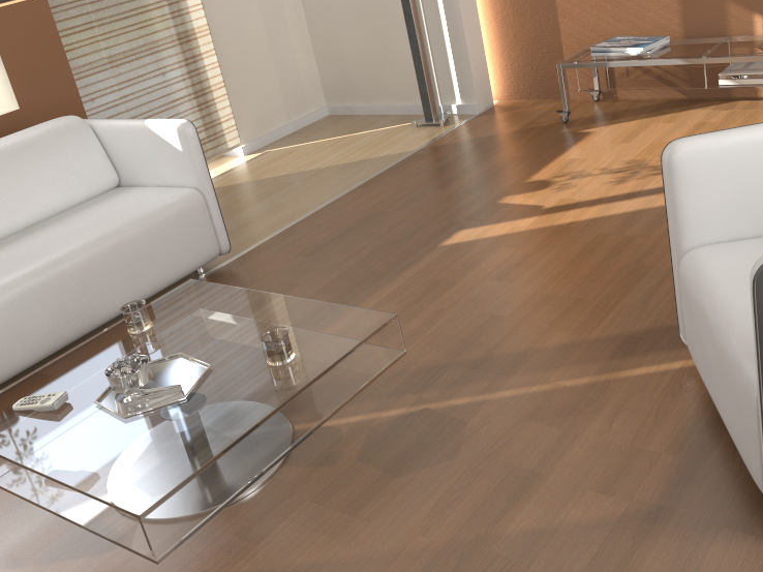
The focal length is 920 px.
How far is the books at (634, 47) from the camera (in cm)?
472.2
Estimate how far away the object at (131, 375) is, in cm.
243.4
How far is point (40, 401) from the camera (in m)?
2.433
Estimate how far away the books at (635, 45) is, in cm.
471.7
